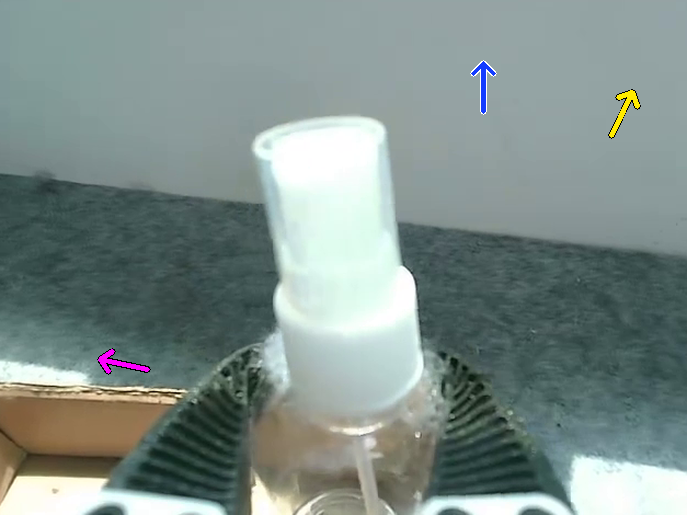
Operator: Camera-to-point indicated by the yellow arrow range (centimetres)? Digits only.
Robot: 20.0
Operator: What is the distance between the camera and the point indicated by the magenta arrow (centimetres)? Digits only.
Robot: 21.1
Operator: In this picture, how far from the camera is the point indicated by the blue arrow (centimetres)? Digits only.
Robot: 20.4
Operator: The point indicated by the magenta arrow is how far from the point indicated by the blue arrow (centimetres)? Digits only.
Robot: 20.2
